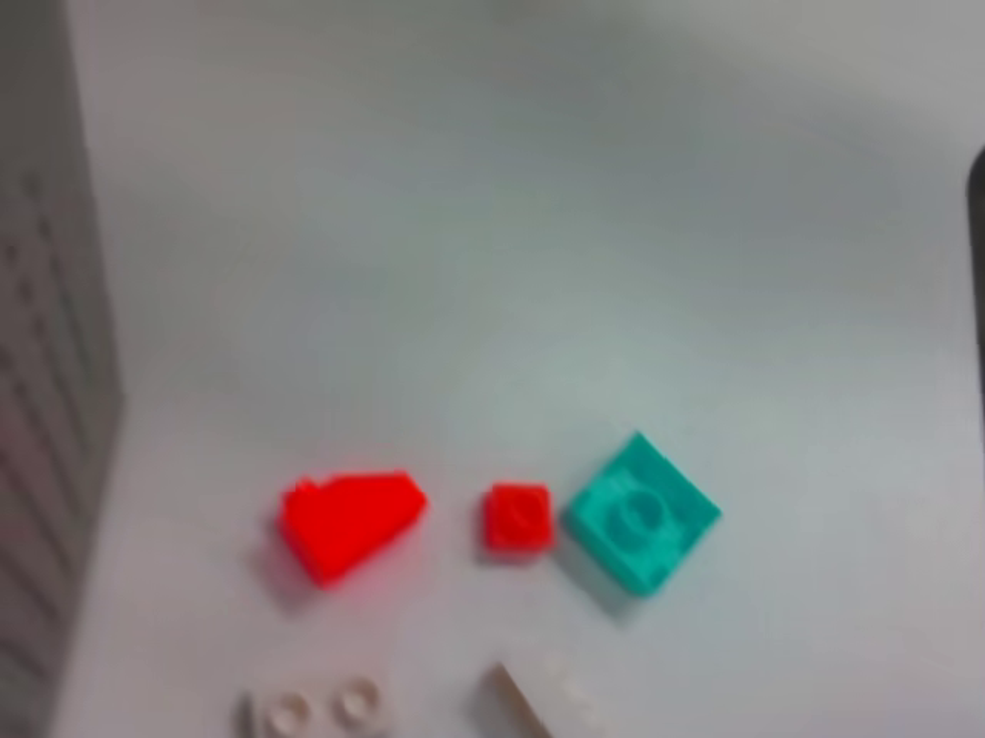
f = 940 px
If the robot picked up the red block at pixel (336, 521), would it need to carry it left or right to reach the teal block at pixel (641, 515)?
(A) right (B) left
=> A
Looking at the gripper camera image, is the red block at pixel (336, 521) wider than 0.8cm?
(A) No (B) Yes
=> B
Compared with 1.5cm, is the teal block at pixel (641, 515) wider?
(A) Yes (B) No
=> A
